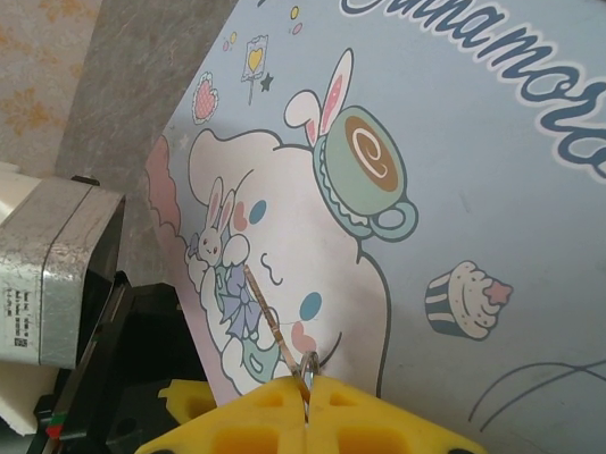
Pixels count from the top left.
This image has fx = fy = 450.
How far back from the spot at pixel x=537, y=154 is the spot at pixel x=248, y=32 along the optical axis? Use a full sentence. With the spot at pixel x=537, y=154 set to zero depth, the spot at pixel x=248, y=32 sits at 0.07 metres.
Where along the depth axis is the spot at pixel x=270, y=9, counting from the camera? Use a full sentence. The distance from the camera to the spot at pixel x=270, y=9 is 0.15 metres.
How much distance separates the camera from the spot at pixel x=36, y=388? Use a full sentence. The depth of the spot at pixel x=36, y=388 is 0.14 metres.
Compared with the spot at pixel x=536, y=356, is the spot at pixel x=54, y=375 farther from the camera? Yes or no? Yes.
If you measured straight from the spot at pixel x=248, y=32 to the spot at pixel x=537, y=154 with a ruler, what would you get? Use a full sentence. The spot at pixel x=248, y=32 and the spot at pixel x=537, y=154 sit about 0.11 metres from each other.
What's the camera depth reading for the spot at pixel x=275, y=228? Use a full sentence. The distance from the camera to the spot at pixel x=275, y=228 is 0.12 metres.
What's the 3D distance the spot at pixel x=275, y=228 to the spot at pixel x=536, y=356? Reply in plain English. Straight-line distance, the spot at pixel x=275, y=228 to the spot at pixel x=536, y=356: 0.07 metres.
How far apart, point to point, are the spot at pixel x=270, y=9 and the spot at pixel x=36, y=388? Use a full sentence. Measured in 3D, the distance from the spot at pixel x=270, y=9 to the spot at pixel x=36, y=388 is 0.14 metres.
